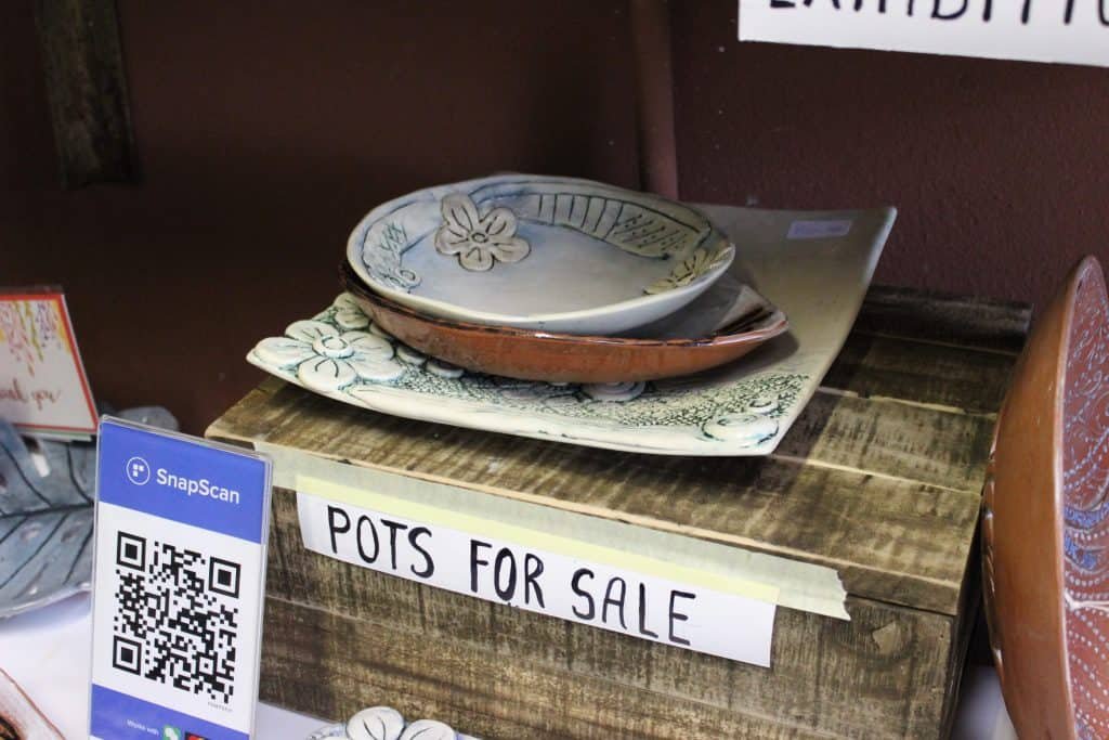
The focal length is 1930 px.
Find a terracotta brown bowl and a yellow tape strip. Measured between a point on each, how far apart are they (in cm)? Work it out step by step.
Terracotta brown bowl: pixel (563, 346), depth ≈ 118.7 cm
Yellow tape strip: pixel (533, 539), depth ≈ 119.3 cm
Offset across the image ≈ 12.0 cm
Depth offset = 119.3 − 118.7 = 0.6 cm
Straight-line distance = √(offset across the image² + depth offset²) = √(12.0² + 0.6²) = 12.0 cm
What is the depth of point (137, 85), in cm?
175.0
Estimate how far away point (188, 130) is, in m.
1.75
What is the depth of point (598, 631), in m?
1.21
